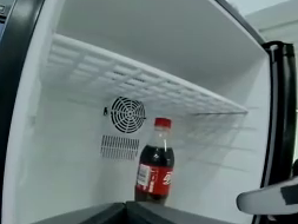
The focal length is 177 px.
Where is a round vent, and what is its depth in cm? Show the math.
Position in the image: (125, 114)
Endpoints: (111, 110), (144, 121)
Size in the image = √((144 - 111)² + (121 - 110)²) = 35 px
Actual size ≈ 7.7 cm
Depth = focal length · actual size / size in the image = 177 · 7.7 / 35 = 38.9 cm
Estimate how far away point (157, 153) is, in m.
0.294
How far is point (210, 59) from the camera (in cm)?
33.1
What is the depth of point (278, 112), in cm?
27.3
